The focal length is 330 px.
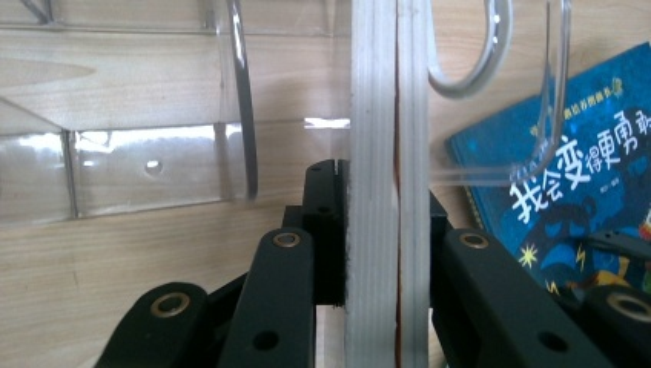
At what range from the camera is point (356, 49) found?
0.071m

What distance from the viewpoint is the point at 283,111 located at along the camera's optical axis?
0.212 m

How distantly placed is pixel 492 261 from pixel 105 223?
193 millimetres

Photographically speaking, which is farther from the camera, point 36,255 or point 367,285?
point 36,255

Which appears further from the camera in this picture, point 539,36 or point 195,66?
point 539,36

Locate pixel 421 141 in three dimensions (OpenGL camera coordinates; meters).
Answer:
(0.021, 0.009, -0.072)

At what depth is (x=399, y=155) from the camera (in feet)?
0.234

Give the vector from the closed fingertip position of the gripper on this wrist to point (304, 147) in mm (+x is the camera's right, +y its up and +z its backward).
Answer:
(-23, 25, -105)

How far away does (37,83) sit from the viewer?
0.173m

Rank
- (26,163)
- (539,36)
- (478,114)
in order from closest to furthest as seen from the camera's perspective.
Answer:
(26,163)
(478,114)
(539,36)

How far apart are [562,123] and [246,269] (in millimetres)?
250

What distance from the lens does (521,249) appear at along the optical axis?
9.26 inches

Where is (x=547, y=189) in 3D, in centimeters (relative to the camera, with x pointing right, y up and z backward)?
(16.3, -0.4, -24.3)

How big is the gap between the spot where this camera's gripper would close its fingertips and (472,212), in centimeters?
17.9

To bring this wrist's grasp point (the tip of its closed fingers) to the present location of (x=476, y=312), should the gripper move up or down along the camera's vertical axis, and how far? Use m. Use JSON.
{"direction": "down", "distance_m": 0.021}

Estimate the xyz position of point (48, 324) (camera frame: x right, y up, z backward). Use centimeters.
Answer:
(-14.6, -7.4, -17.5)

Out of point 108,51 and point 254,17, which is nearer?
point 108,51

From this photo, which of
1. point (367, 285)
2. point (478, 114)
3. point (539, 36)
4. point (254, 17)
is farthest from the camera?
point (539, 36)

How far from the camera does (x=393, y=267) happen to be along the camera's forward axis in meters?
0.070

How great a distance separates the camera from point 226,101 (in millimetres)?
202

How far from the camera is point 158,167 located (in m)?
0.190

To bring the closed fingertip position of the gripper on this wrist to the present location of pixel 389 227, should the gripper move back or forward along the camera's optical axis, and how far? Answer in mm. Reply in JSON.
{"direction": "back", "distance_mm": 41}

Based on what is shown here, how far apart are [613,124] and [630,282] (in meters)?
0.130

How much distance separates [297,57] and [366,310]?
18.4 cm

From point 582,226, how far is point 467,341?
253mm

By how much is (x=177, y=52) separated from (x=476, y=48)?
21.7 cm

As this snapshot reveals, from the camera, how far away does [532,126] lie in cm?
23.8
